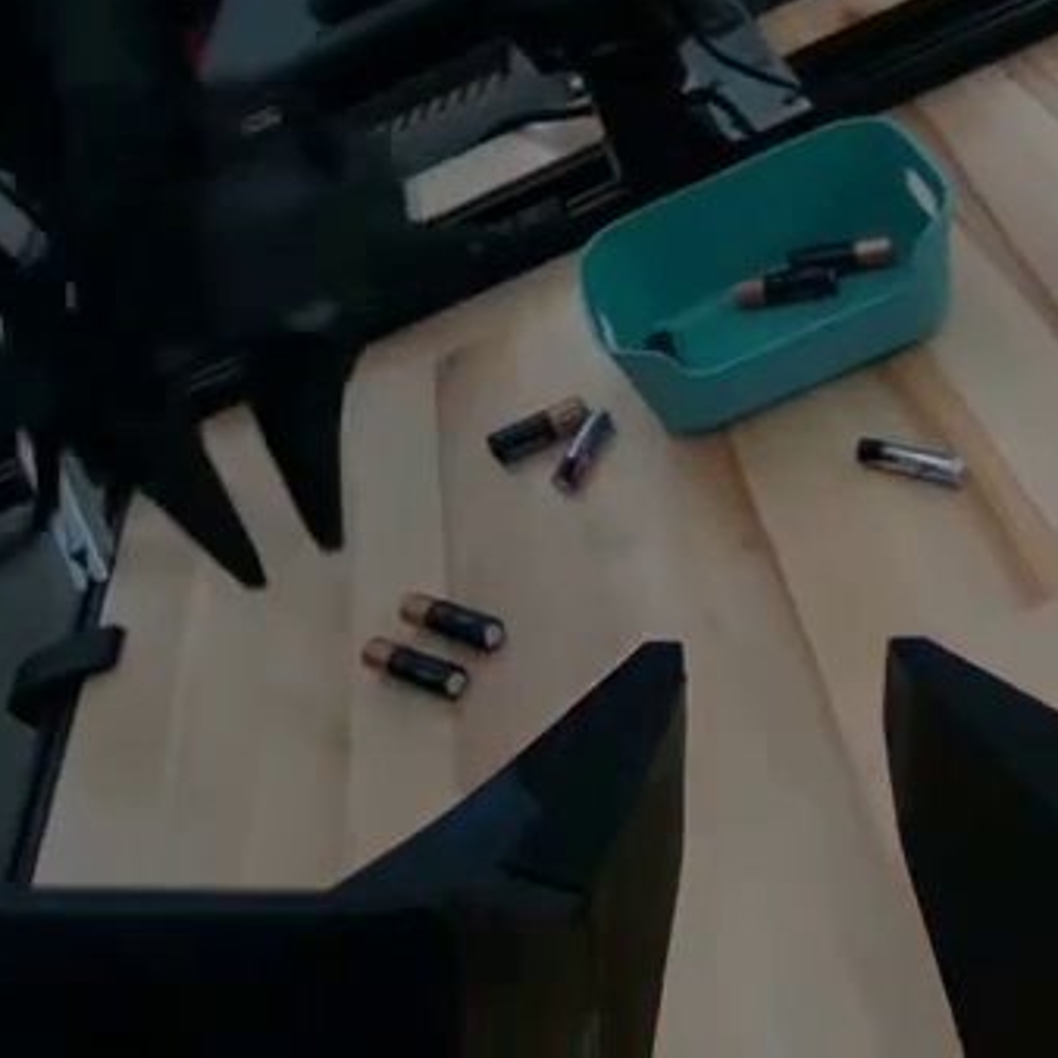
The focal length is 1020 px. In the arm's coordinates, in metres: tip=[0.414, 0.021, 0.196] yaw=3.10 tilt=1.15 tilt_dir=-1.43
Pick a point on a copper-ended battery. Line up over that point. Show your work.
Copper-ended battery: pixel (536, 430)
Spot straight below the gripper: below the picture
Gap right in the picture ≈ -0.155 m
Gap up in the picture ≈ 0.288 m
Picture right, in the arm's axes = (cos(yaw), sin(yaw)) = (cos(3.10), sin(3.10)) = (-0.999, 0.042)
Picture up, in the arm's axes = (-sin(yaw), cos(yaw)) = (-0.042, -0.999)
Move = gap right * picture right + gap up * picture up = -0.155 * (-0.999, 0.042) + 0.288 * (-0.042, -0.999) = (0.143, -0.294) m
Target = tip + move = (0.414, 0.021) + (0.143, -0.294) = (0.557, -0.273) m
Length of the move = sqrt(0.143^2 + (-0.294)^2) = 0.327 m
Lined up to begin with (within 0.02 m)? 0.327 >= 0.02, so no
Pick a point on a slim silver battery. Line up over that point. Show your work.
Slim silver battery: pixel (928, 464)
Spot straight below the gripper: below the picture
Gap right in the picture ≈ 0.013 m
Gap up in the picture ≈ 0.211 m
Picture right, in the arm's axes = (cos(yaw), sin(yaw)) = (cos(3.10), sin(3.10)) = (-0.999, 0.042)
Picture up, in the arm's axes = (-sin(yaw), cos(yaw)) = (-0.042, -0.999)
Move = gap right * picture right + gap up * picture up = 0.013 * (-0.999, 0.042) + 0.211 * (-0.042, -0.999) = (-0.022, -0.210) m
Target = tip + move = (0.414, 0.021) + (-0.022, -0.210) = (0.392, -0.189) m
Length of the move = sqrt((-0.022)^2 + (-0.210)^2) = 0.211 m
Lined up to begin with (within 0.02 m)? 0.211 >= 0.02, so no
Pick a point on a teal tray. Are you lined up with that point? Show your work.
Teal tray: pixel (849, 183)
Spot straight below the gripper: below the picture
Gap right in the picture ≈ 0.009 m
Gap up in the picture ≈ 0.367 m
Picture right, in the arm's axes = (cos(yaw), sin(yaw)) = (cos(3.10), sin(3.10)) = (-0.999, 0.042)
Picture up, in the arm's axes = (-sin(yaw), cos(yaw)) = (-0.042, -0.999)
Move = gap right * picture right + gap up * picture up = 0.009 * (-0.999, 0.042) + 0.367 * (-0.042, -0.999) = (-0.024, -0.366) m
Target = tip + move = (0.414, 0.021) + (-0.024, -0.366) = (0.390, -0.345) m
Length of the move = sqrt((-0.024)^2 + (-0.366)^2) = 0.367 m
Lined up (within 0.02 m)? 0.367 >= 0.02, so no
